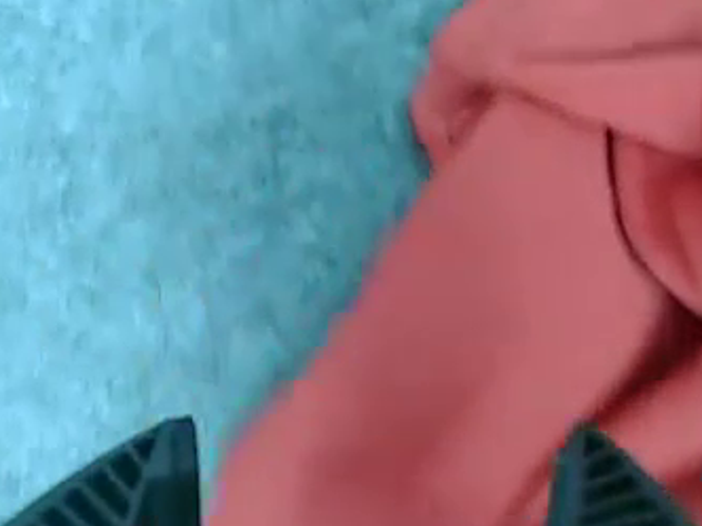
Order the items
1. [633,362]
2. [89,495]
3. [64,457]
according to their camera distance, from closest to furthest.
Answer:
[89,495] < [633,362] < [64,457]

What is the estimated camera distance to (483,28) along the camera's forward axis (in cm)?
25.0

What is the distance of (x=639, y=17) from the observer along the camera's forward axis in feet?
0.809

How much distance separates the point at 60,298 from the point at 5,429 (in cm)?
3.7

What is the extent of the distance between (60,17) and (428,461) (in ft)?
0.525

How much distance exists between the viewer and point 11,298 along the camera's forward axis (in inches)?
9.87

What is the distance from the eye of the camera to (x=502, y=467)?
0.208 meters

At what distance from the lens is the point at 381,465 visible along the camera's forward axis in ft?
0.702

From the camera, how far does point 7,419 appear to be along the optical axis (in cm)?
24.5

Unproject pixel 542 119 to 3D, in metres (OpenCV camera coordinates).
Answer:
(0.043, -0.033, 0.225)

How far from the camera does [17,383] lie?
0.247 m

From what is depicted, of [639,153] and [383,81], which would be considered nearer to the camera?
[639,153]

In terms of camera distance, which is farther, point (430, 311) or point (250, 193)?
point (250, 193)

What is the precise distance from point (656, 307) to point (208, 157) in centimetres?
12.0

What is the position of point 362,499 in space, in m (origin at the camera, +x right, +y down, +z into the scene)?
(0.003, 0.054, 0.217)

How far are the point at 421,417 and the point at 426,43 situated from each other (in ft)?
0.357

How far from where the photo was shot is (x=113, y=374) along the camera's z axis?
24.8 cm

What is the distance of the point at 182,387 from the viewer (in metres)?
0.248

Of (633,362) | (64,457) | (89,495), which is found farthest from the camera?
(64,457)

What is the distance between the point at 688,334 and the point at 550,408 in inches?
1.35

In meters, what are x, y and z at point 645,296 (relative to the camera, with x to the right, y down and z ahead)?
(0.063, 0.007, 0.213)

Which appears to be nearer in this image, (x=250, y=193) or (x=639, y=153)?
(x=639, y=153)

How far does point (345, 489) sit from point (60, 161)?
11.9 centimetres
